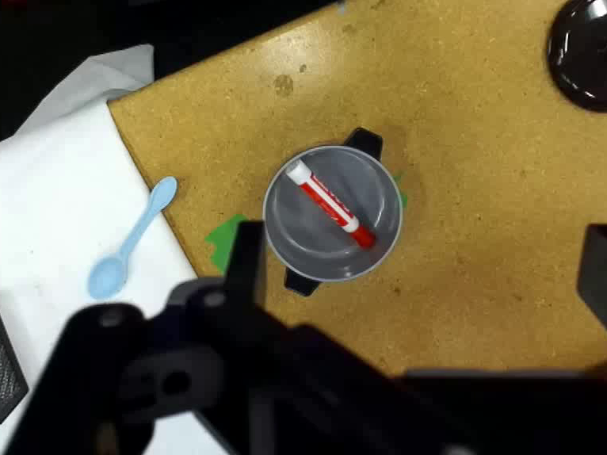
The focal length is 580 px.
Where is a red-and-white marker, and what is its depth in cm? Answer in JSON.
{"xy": [299, 172], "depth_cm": 50.6}
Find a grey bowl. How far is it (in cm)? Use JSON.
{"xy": [316, 250], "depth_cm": 57.7}
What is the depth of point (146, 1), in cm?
122.6
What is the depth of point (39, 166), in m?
0.557
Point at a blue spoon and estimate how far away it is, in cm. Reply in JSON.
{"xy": [108, 275], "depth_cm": 57.1}
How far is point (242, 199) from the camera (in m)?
0.569
